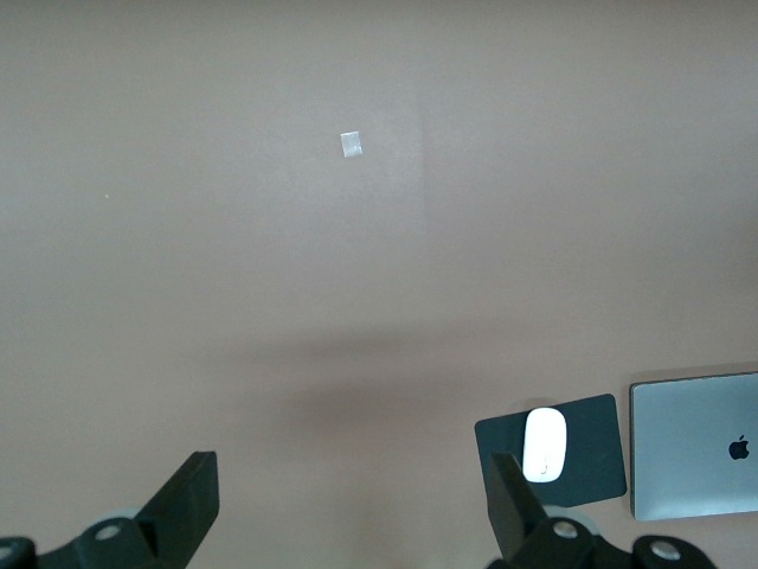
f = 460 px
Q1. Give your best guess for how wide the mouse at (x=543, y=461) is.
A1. Somewhere near 5.8 cm.

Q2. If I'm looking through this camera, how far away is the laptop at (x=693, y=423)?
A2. I'd say 66.1 cm.

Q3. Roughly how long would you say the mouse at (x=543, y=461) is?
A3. It measures roughly 10.9 cm.

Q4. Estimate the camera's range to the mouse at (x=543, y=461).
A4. Roughly 65.1 cm from the viewpoint.

